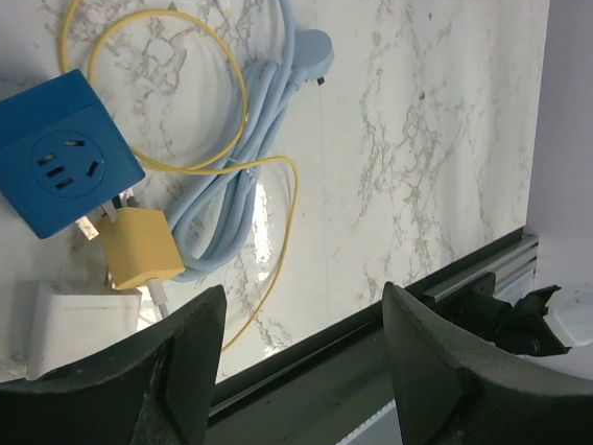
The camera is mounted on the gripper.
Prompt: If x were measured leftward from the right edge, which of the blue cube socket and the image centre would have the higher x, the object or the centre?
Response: the object

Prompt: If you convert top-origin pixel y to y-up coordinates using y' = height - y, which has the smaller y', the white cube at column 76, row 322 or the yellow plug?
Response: the white cube

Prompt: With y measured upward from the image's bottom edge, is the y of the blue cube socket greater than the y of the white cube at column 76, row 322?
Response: yes

